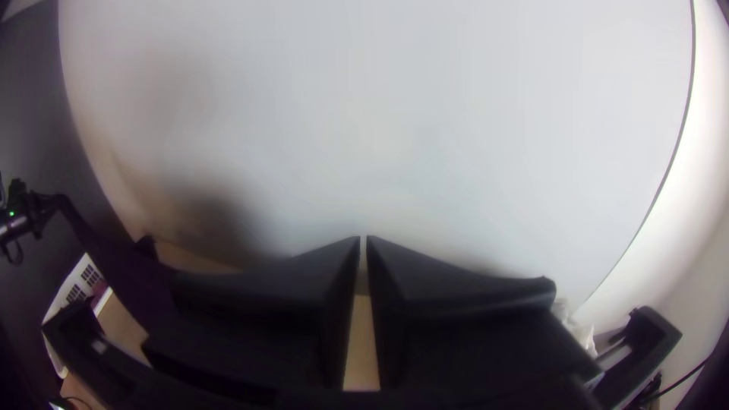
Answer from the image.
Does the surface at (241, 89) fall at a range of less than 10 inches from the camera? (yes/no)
no

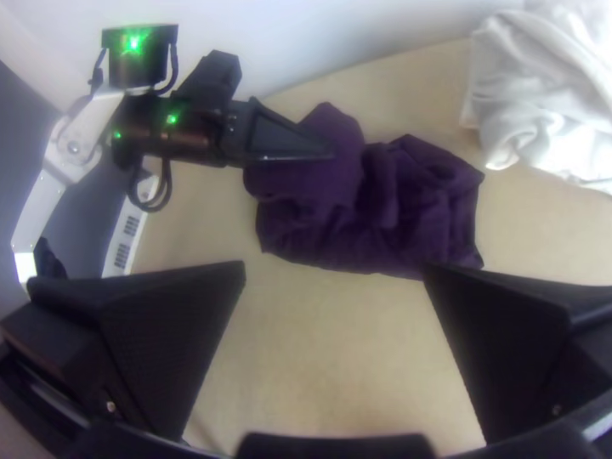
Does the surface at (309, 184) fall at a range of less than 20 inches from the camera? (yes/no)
yes

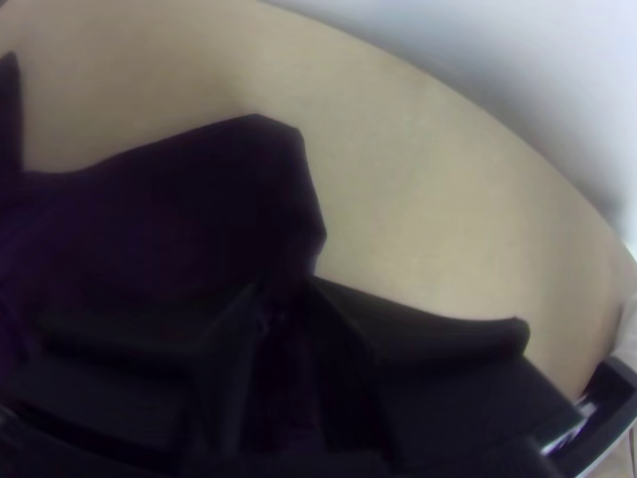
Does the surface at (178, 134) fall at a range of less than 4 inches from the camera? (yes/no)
no

